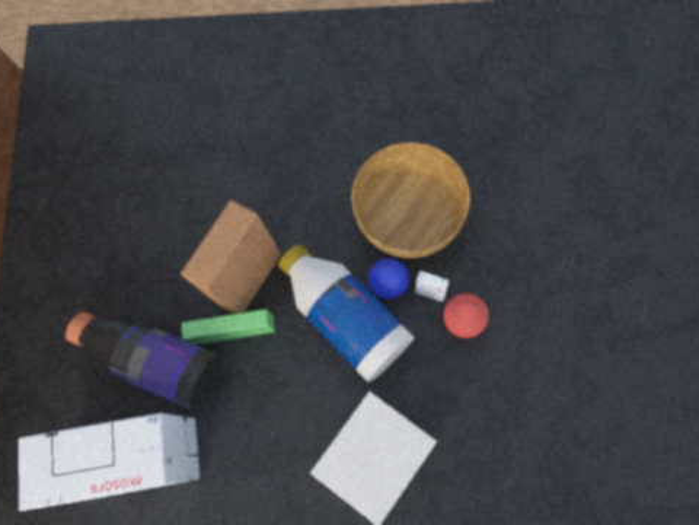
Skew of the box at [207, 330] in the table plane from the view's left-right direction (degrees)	8°
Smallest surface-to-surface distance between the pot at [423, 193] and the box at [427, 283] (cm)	2.0 centimetres
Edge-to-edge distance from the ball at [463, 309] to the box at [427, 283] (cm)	0.7 centimetres
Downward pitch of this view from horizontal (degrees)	73°
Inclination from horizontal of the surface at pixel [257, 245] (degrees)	90°
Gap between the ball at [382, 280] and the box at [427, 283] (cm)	1.0 centimetres
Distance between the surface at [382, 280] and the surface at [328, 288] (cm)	5.6 centimetres
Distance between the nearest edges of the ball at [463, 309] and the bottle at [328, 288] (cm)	3.5 centimetres
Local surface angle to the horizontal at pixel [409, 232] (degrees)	0°
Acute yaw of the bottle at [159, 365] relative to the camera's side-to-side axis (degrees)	24°
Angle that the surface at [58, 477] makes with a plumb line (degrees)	90°
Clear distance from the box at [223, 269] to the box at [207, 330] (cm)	0.5 centimetres
